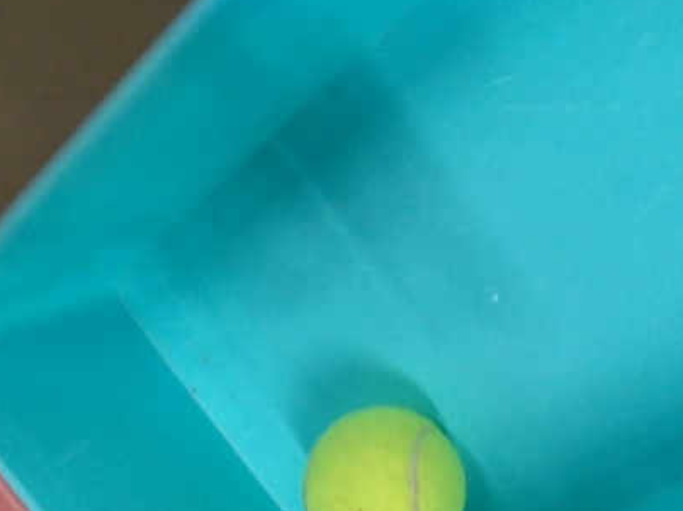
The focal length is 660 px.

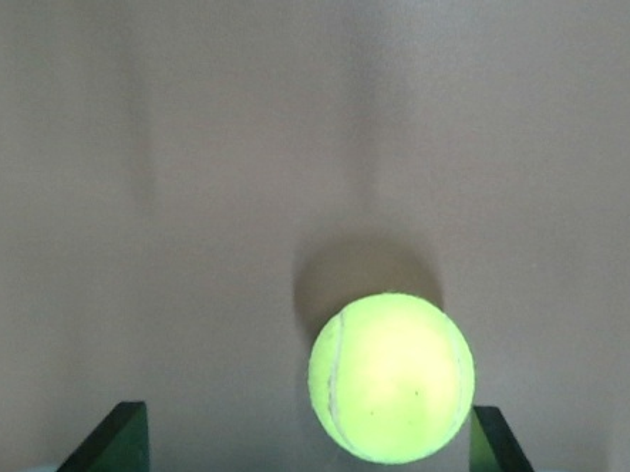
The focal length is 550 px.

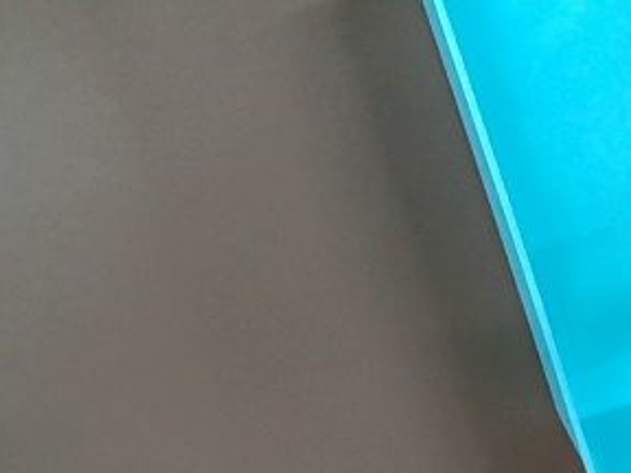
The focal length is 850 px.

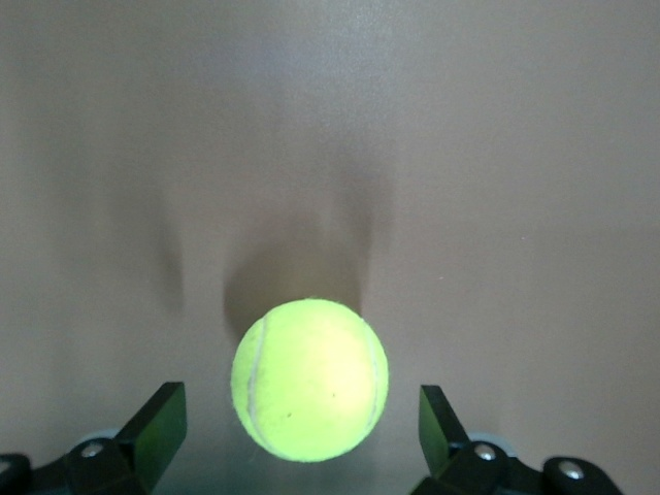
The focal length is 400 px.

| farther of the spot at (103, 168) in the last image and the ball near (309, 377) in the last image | The spot at (103, 168) in the last image. |
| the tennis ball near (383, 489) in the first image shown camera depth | 23.9 cm. |
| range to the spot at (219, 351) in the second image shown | 25.7 cm. |
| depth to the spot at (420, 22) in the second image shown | 22.4 cm. |
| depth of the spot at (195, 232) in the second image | 24.5 cm. |
